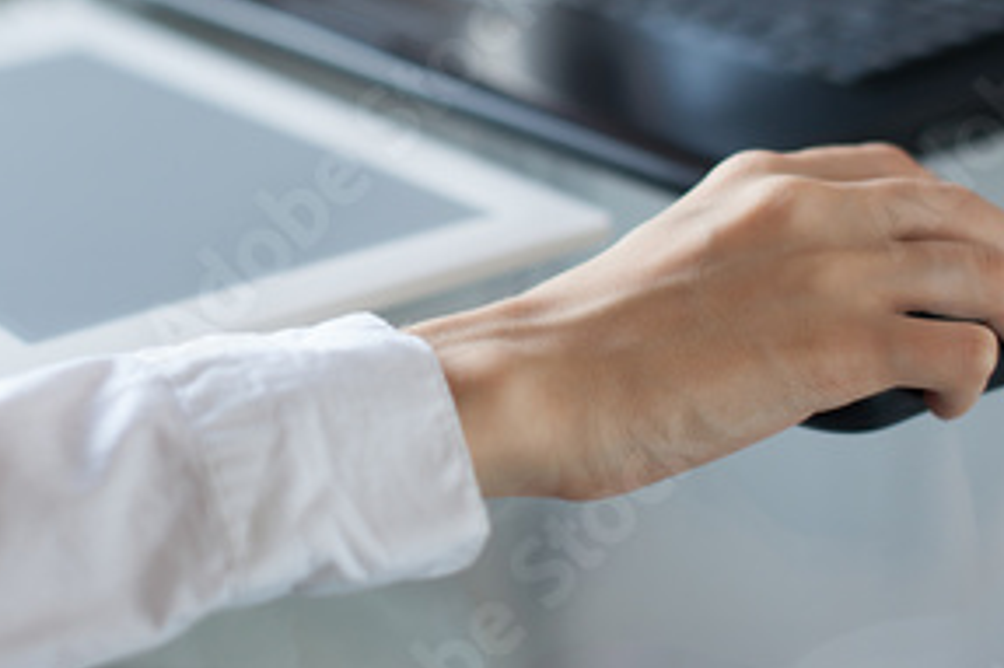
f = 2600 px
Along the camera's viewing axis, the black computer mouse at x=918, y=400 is 63.0 centimetres out.
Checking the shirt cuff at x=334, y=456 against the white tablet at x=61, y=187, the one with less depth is the shirt cuff.
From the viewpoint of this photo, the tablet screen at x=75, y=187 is 72.9 centimetres away.
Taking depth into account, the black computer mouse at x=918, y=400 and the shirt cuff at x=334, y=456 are 15.3 centimetres apart.
